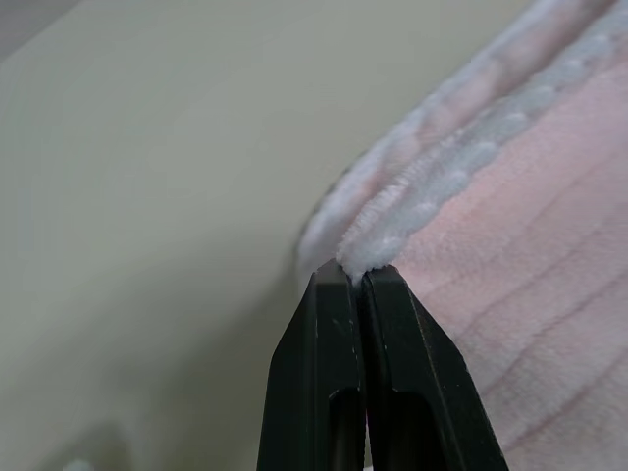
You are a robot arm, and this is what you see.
how far away is the white edging at (x=392, y=241) from the camera in this shot
Tell me briefly.
=> I'd say 9.7 centimeters.
For this image, determine the depth of pixel (x=544, y=217). Tell me briefly.
=> I'd estimate 11.0 centimeters.
Is distance camera to pixel (x=578, y=430) smaller than 5 centimeters? (yes/no)
=> no
Need the closer of pixel (x=497, y=360) and pixel (x=330, y=199) to the camera. Tell me briefly.
=> Pixel (x=497, y=360) is the nearer one.
Pixel (x=484, y=220) — depth? Tell me briefly.
=> Pixel (x=484, y=220) sits about 11.0 centimeters away.
Need the farther of pixel (x=489, y=299) and pixel (x=379, y=167) from the camera. Tell me briefly.
=> It's pixel (x=379, y=167).
